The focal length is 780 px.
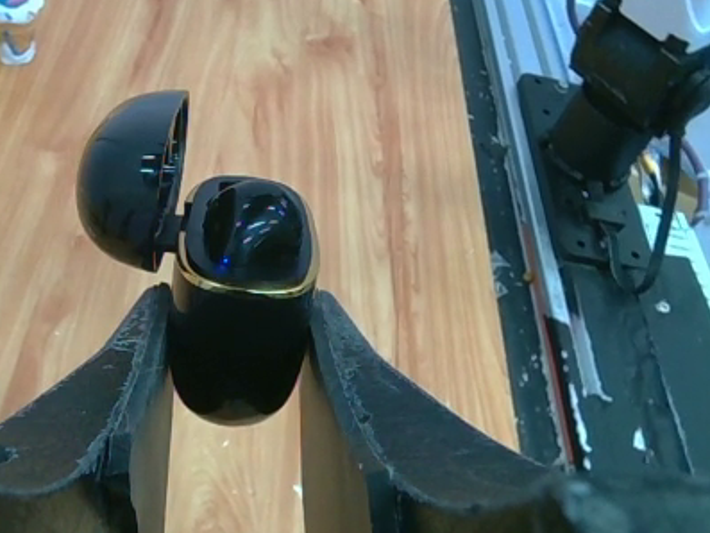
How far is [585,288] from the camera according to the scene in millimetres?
539

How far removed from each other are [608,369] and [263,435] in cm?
22.4

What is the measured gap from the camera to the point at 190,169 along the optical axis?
1.639ft

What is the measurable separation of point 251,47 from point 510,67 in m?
0.234

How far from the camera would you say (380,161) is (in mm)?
560

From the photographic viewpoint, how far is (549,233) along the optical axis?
0.563 m

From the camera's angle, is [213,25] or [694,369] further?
[213,25]

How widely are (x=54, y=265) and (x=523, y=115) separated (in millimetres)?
395

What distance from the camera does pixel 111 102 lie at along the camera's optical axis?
0.516 meters

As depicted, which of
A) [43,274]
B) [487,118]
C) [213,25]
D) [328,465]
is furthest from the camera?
[487,118]

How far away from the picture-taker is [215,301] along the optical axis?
11.0cm

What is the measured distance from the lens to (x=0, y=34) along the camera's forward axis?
0.491 meters

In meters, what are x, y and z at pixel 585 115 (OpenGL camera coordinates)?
(0.161, 0.108, -0.568)

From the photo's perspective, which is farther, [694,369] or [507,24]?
[507,24]

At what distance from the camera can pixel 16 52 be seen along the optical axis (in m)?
0.503

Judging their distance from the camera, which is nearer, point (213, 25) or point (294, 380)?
point (294, 380)

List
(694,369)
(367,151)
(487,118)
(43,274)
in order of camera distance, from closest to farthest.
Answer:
1. (43,274)
2. (694,369)
3. (367,151)
4. (487,118)

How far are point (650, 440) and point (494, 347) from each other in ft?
0.326

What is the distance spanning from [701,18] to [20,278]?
41.7cm

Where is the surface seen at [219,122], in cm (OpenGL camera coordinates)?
(-9.6, 10.2, -53.6)

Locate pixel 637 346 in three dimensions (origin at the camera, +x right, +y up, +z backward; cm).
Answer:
(17.5, -4.9, -51.8)

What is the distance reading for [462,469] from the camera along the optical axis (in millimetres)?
76

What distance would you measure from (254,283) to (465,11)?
0.707m
